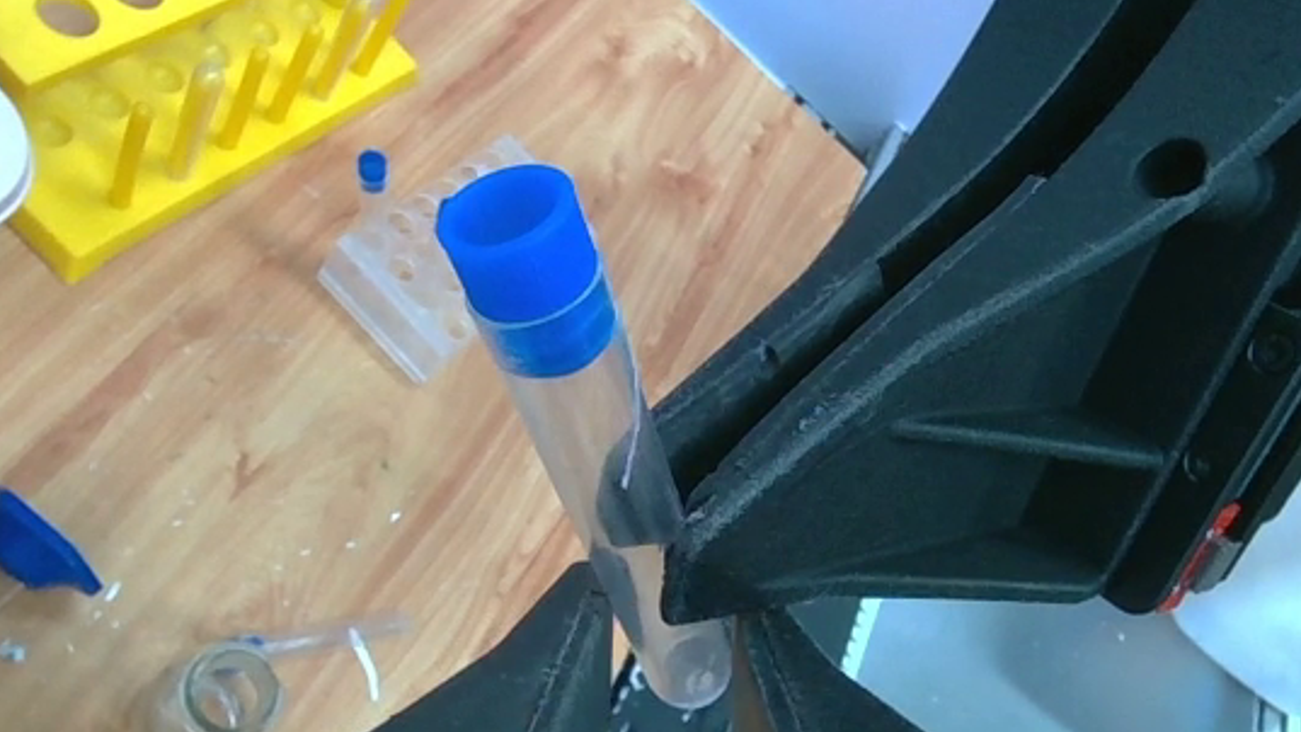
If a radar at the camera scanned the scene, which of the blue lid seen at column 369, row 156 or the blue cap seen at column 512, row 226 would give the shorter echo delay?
The blue cap
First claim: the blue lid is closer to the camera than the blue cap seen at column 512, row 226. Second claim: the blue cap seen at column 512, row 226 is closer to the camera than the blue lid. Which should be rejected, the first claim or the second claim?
The first claim
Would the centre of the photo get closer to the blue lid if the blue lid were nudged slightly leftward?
No
